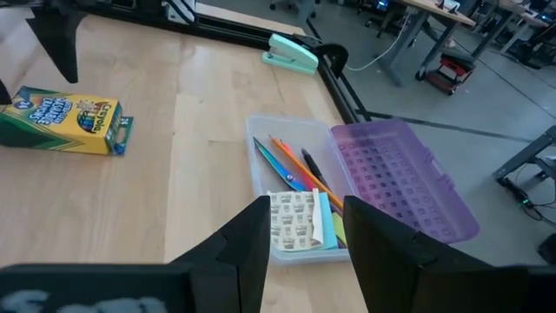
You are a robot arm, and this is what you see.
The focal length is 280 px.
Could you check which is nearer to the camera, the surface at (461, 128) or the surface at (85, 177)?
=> the surface at (85, 177)
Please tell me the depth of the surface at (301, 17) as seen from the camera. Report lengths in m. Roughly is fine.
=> 2.8 meters
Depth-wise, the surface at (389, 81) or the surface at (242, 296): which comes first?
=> the surface at (242, 296)
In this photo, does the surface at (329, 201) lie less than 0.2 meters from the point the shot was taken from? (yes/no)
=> no
